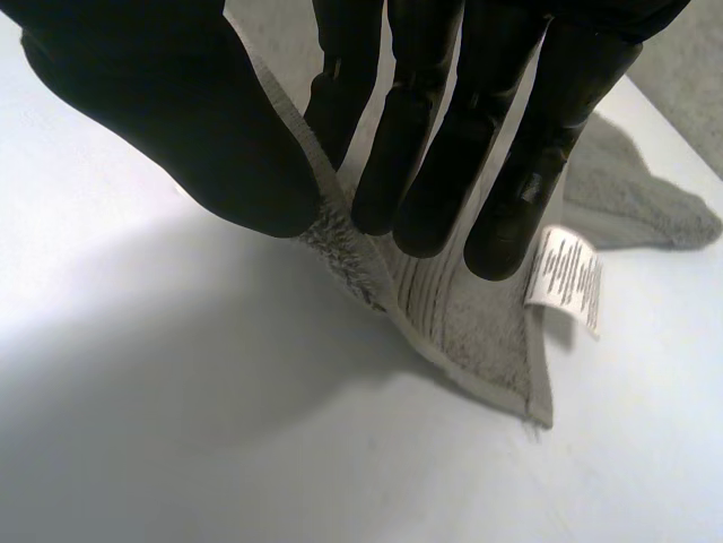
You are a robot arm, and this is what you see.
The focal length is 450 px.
Along the camera's viewing axis, point (695, 175) is 0.508 m out.
Relative to the camera, point (706, 140) sits at a depth of 0.539 m.
From the viewpoint of this photo, point (699, 44) is 0.520 m away.
